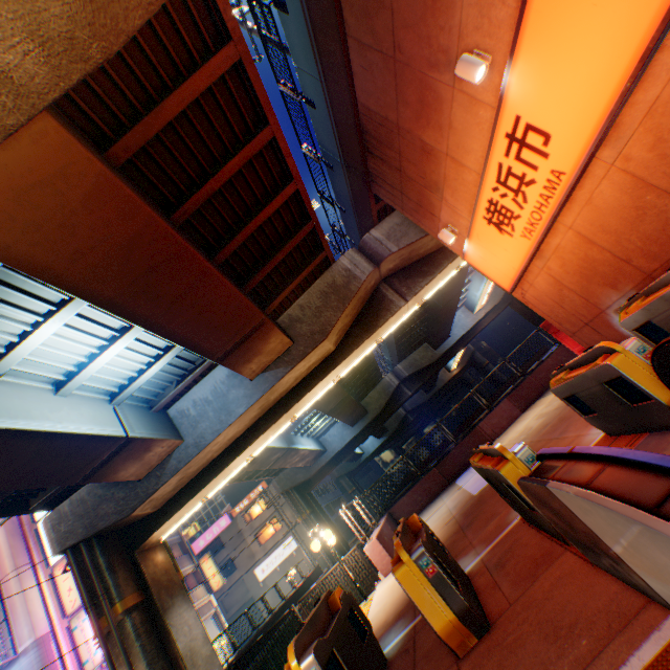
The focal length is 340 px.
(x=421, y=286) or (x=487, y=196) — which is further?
(x=421, y=286)

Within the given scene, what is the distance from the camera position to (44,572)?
890 inches

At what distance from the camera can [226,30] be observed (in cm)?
622

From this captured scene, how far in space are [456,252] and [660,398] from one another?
6.89 m

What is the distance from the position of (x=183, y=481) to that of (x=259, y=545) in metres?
36.3

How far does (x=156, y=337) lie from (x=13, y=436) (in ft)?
12.8

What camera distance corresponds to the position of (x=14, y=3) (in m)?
3.03

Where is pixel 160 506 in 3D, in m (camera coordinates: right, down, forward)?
(-6.85, 6.73, 13.16)

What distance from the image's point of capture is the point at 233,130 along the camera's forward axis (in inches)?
303

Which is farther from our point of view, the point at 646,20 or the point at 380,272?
the point at 380,272

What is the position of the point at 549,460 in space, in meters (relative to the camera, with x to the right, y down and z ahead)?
(1.95, 1.14, 3.05)

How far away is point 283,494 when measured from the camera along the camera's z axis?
32.6m

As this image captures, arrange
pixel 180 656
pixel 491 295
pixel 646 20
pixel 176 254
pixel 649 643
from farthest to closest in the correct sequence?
pixel 491 295 → pixel 180 656 → pixel 176 254 → pixel 646 20 → pixel 649 643

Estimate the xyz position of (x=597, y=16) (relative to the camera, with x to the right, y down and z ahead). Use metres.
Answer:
(2.93, -3.56, 3.74)

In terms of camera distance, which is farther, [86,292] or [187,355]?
[187,355]

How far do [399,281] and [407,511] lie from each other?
10112mm

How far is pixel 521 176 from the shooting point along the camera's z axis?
238 inches

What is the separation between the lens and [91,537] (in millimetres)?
12344

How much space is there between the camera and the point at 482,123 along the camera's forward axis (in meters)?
6.14

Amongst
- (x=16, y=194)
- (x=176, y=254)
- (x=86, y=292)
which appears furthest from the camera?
(x=176, y=254)

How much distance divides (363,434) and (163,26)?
32393 mm

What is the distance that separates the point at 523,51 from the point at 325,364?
10.9 metres

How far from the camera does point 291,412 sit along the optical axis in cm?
1380
